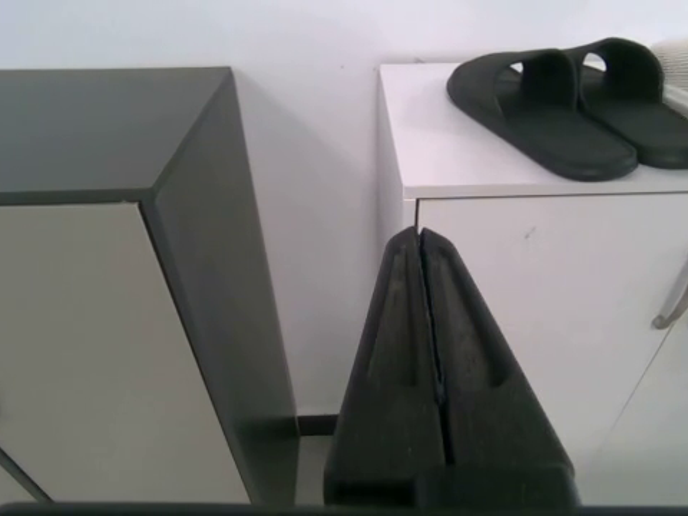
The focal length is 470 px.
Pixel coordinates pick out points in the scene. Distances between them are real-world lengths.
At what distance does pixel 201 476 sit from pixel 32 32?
1.607ft

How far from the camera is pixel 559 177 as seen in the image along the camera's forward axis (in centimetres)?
30.8

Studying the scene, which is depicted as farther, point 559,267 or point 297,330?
point 297,330

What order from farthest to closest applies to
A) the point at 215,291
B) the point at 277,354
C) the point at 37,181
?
the point at 277,354 → the point at 215,291 → the point at 37,181

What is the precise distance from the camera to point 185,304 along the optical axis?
0.377 metres

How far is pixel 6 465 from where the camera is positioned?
1.702 feet

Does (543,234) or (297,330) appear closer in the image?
(543,234)

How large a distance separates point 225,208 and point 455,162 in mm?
243

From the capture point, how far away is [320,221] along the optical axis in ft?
2.037

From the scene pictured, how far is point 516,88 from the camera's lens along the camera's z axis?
1.305 feet

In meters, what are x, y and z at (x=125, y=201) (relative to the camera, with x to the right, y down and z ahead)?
(-0.141, -0.037, 0.318)

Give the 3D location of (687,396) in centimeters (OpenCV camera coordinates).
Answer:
(36.4, 14.7, 46.6)

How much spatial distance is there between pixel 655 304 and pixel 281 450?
0.598m

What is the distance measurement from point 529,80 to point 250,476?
523mm

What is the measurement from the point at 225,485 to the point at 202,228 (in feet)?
1.085

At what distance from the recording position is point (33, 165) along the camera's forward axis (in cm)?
34.2

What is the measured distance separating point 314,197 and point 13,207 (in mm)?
330

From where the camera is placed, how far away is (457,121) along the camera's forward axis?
38.1 centimetres

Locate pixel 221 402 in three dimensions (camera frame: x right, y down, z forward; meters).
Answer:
(-0.119, 0.141, 0.470)

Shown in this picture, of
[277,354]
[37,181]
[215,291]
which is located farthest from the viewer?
[277,354]

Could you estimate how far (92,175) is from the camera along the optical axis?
328mm

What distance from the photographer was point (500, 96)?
38.4cm

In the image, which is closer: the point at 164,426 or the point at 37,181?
the point at 37,181
